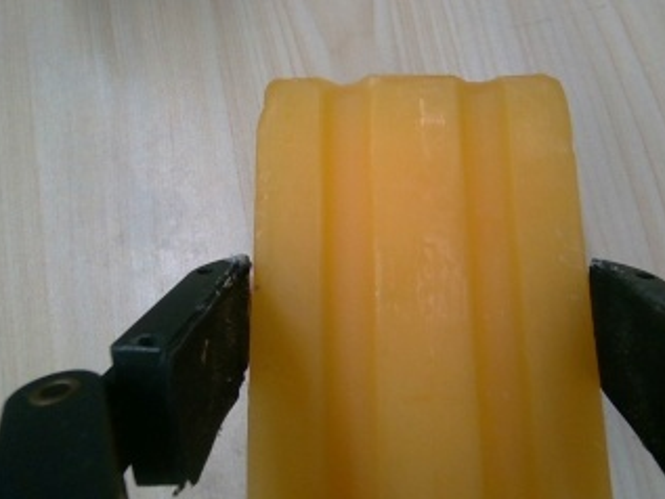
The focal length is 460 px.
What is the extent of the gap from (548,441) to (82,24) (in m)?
0.247

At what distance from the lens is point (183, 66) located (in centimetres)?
20.8

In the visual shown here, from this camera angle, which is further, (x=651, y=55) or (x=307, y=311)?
(x=651, y=55)

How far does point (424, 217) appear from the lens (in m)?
0.082

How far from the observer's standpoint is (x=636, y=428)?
0.244 ft

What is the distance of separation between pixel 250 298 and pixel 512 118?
0.065m

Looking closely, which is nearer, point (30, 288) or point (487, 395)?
point (487, 395)

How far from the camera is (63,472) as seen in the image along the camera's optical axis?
0.051 metres

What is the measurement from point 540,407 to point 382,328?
30 millimetres

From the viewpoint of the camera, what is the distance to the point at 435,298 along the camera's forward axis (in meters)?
0.079

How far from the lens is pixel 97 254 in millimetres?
194

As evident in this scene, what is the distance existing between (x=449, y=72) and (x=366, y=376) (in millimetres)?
161

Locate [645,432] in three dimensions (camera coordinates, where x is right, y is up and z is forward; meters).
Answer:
(0.053, -0.031, 0.072)

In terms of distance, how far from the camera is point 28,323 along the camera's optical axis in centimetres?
19.1

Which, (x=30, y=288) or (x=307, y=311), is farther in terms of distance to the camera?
(x=30, y=288)

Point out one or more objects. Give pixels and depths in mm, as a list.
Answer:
- ribbed orange block (420, 290): 80 mm

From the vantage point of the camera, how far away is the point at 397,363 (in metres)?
0.078

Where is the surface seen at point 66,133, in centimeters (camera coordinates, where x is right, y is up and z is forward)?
(-11.4, 5.0, 20.6)
